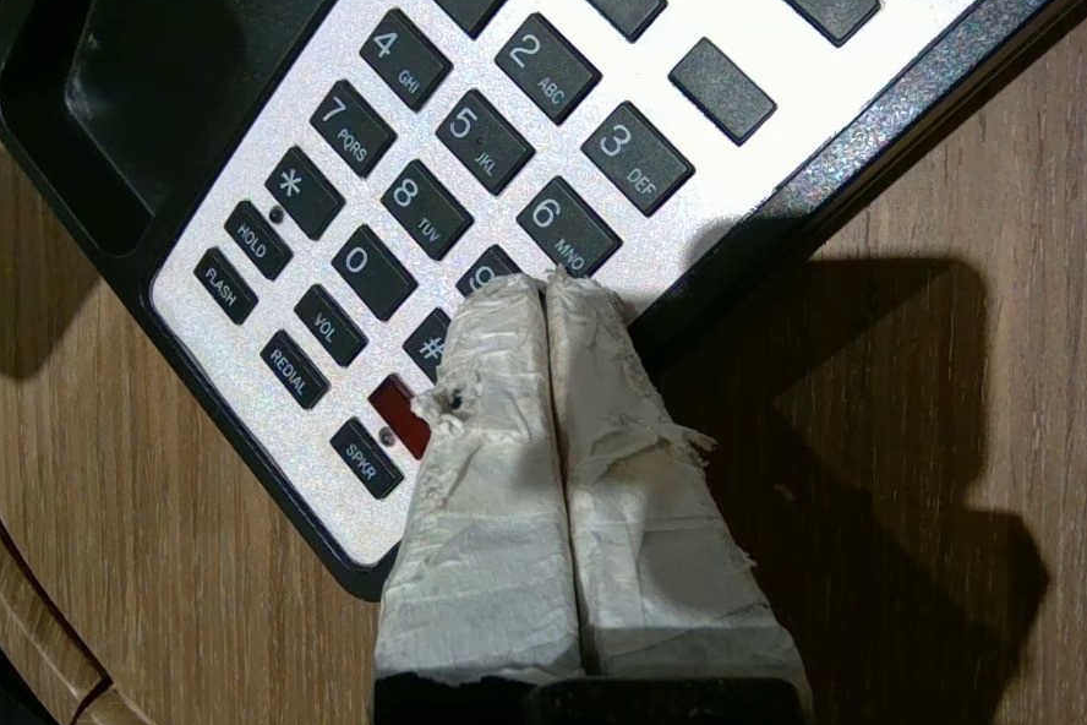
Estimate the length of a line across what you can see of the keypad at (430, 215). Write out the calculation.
Real size ≈ 1.4 cm
Edges: (397, 179), (454, 241)
Size in the image = √((454 − 397)² + (241 − 179)²) = 84 px
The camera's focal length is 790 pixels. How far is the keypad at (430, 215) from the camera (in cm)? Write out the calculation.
Depth = focal length × real size ÷ size in the image = 790 × 1.4 ÷ 84 = 13.2 cm
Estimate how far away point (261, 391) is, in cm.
15.4
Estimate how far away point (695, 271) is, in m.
0.114
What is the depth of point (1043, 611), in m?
0.140
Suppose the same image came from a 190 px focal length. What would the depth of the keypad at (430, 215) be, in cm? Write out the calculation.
Depth = focal length × real size ÷ size in the image = 190 × 1.4 ÷ 84 = 3.2 cm
